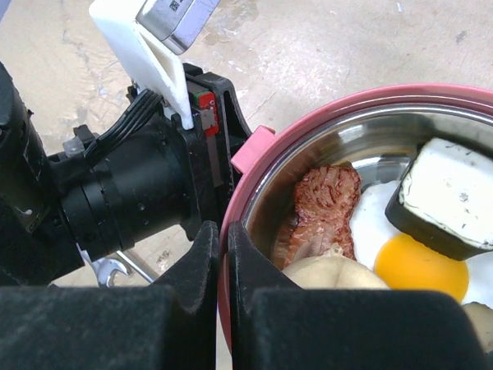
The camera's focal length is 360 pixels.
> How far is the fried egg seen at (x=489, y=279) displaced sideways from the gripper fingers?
Approximately 115 millimetres right.
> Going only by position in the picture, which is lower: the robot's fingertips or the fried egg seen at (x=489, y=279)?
The fried egg seen at (x=489, y=279) is lower in the picture.
